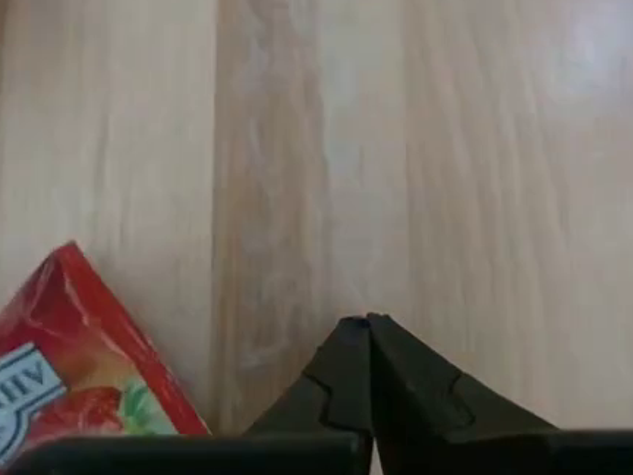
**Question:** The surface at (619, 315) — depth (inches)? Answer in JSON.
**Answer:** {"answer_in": 5.0}

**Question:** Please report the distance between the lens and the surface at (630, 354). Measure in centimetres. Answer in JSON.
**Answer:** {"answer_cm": 12.6}

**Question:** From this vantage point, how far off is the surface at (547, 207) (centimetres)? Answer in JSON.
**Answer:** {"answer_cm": 12.7}

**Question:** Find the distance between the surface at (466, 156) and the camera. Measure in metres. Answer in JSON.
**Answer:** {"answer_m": 0.124}

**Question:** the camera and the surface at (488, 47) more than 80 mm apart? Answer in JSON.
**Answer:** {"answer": true}

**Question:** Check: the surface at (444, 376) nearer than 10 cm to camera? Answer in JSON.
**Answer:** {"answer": true}

